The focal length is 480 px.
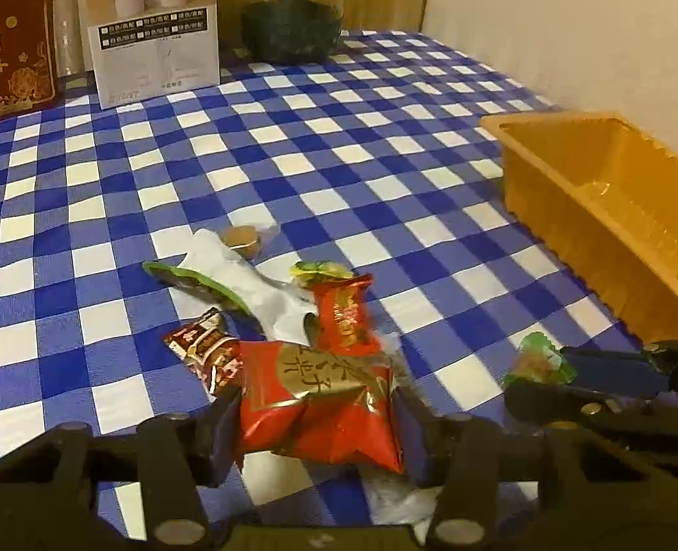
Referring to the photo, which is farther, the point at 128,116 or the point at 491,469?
the point at 128,116

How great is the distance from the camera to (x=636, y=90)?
1.481 feet

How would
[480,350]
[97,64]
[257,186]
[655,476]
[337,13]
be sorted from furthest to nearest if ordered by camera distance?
[337,13] → [97,64] → [257,186] → [480,350] → [655,476]

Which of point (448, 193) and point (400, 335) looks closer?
point (400, 335)

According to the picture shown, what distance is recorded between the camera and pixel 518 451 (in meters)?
0.087

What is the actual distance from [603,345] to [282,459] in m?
0.204

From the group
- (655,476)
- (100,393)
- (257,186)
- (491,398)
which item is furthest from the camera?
(257,186)

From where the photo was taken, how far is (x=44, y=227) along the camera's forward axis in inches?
11.23

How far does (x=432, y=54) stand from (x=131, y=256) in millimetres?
539

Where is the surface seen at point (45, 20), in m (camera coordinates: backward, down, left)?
(-0.354, -0.252, 0.283)

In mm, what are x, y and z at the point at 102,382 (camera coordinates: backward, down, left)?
(-210, 53, 115)

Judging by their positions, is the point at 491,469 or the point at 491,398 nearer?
the point at 491,469

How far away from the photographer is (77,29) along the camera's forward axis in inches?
17.46

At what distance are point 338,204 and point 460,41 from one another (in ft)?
1.613

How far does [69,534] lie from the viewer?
0.171 feet

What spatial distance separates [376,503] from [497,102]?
49.2 centimetres

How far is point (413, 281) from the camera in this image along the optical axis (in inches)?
11.30

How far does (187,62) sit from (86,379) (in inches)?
13.93

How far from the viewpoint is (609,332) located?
27.0 centimetres

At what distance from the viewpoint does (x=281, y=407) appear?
0.426 ft

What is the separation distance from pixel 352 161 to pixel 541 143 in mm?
156

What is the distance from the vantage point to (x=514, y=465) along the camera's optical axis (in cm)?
8.6

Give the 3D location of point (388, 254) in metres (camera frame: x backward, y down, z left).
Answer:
(-0.304, -0.014, -0.032)
